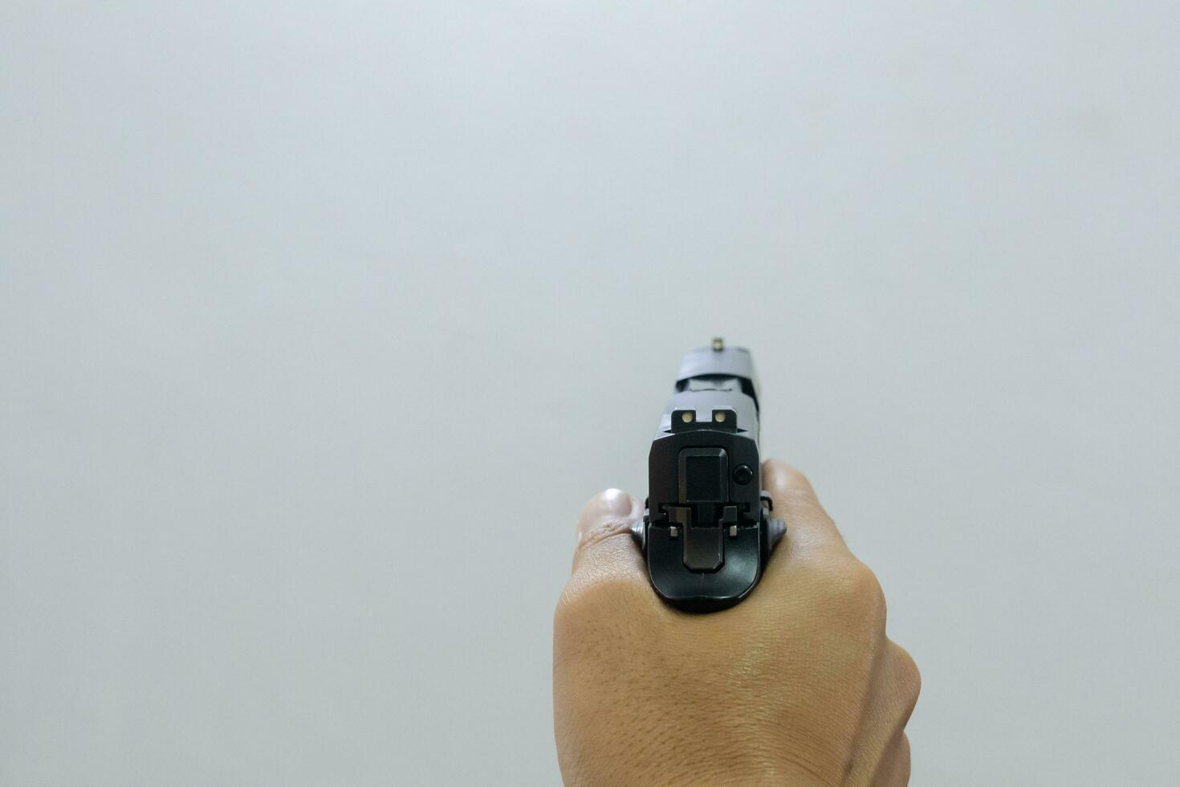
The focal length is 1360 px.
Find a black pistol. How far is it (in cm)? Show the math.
Position in the image: (708, 485)
Edges: (701, 610), (715, 339)
Apparent size = sqrt((715 - 701)^2 + (610 - 339)^2) = 271 px
Real size ≈ 7.5 cm
Depth = focal length * real size / apparent size = 1360 * 7.5 / 271 = 37.6 cm
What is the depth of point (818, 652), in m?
0.378
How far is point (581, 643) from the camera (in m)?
0.387
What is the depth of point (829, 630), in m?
0.382
